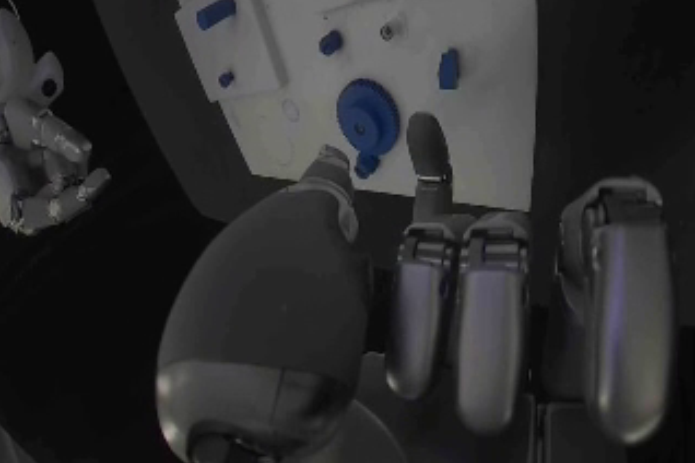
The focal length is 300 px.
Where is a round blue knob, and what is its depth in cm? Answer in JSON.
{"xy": [366, 121], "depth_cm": 24.9}
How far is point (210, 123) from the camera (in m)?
0.421
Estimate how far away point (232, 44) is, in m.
0.280
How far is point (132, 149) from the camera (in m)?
1.128
